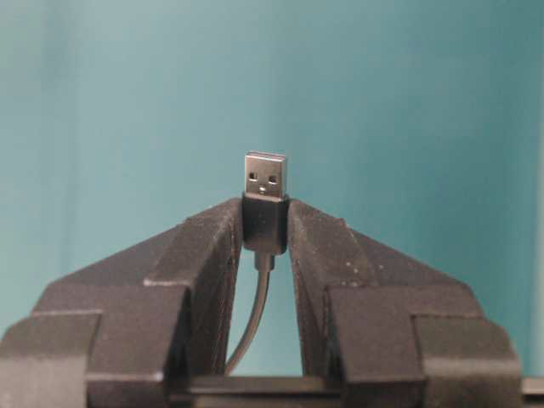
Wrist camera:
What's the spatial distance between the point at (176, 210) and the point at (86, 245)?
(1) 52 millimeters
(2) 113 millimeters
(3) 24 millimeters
(1)

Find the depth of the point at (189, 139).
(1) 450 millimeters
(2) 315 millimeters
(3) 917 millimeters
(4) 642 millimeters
(2)

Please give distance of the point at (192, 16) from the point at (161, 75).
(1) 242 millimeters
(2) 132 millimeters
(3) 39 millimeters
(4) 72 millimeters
(3)

